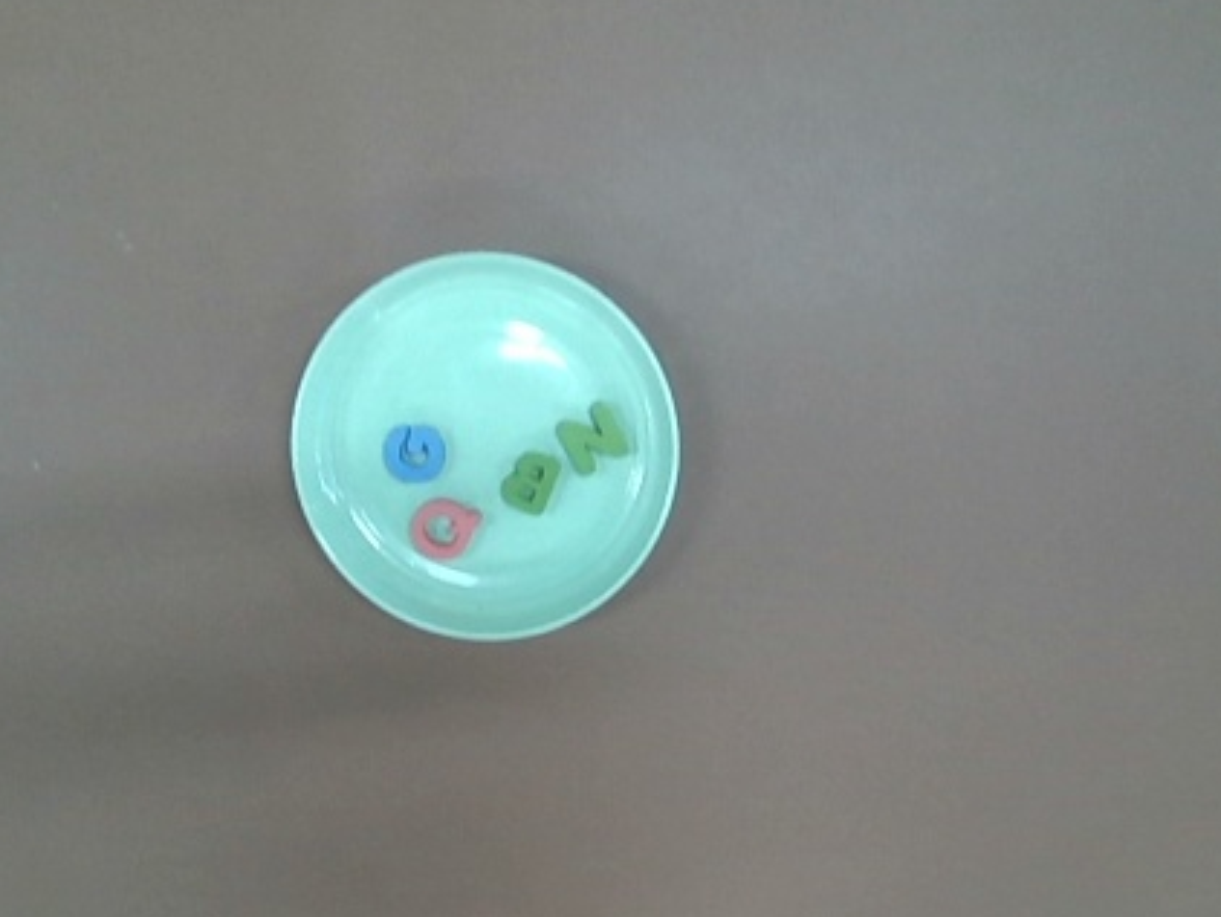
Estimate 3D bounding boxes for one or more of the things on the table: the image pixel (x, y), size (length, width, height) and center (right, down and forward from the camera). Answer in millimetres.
1. mint green plate: [484, 444], [194, 193, 20], [-64, -5, 594] mm

